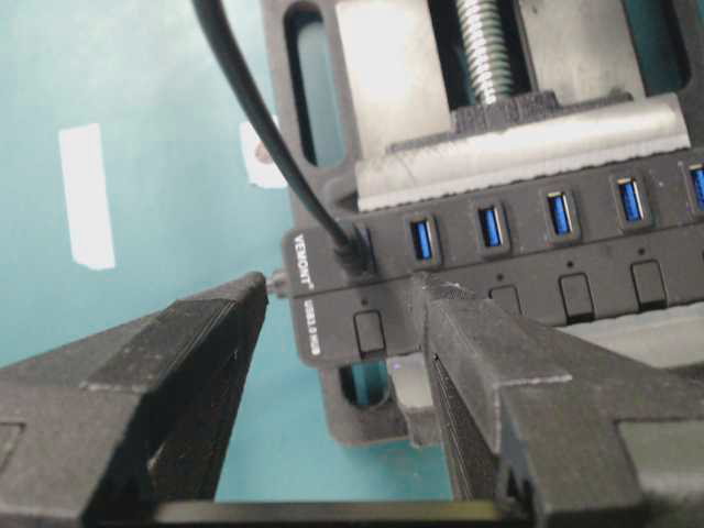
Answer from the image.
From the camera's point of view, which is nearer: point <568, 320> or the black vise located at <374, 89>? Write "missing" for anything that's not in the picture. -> Point <568, 320> is nearer.
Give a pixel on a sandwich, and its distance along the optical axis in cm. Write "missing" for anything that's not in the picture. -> missing
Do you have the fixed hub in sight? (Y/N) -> Y.
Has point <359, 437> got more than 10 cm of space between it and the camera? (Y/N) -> Y.
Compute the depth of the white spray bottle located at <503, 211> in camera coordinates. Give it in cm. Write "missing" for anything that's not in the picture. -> missing
